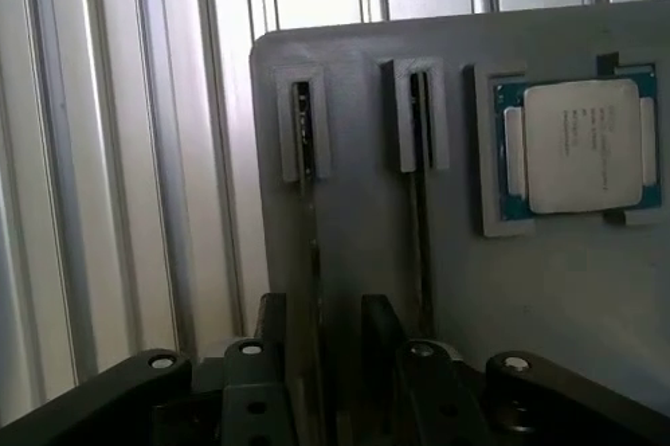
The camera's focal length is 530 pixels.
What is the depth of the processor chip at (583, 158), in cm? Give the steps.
True size ≈ 4.3 cm
Edges: (580, 80), (586, 210)
Size in the image = sqrt((586 - 580)^2 + (210 - 80)^2) = 130 px
Distance from the camera = focal length * true size / size in the image = 530 * 4.3 / 130 = 17.5 cm
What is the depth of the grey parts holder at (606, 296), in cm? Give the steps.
True size ≈ 12.3 cm
Edges: (483, 15), (483, 362)
Size in the image = 362 - 15 = 347 px
Distance from the camera = focal length * true size / size in the image = 530 * 12.3 / 347 = 18.8 cm
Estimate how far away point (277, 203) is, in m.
0.19
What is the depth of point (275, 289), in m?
0.19
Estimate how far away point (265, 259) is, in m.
0.19
